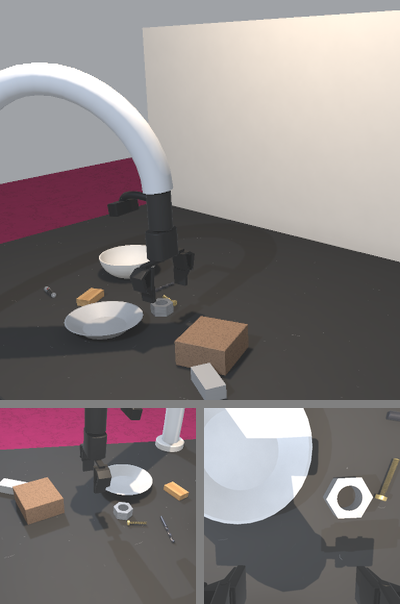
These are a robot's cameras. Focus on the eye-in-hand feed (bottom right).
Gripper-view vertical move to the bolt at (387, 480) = up
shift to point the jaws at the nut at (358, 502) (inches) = right by 2.4, up by 2.1
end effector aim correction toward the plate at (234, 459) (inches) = left by 2.5, up by 3.7
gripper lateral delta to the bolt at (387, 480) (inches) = right by 3.6
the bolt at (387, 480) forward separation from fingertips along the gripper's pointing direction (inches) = 2.5
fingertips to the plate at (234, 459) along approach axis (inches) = 2.7
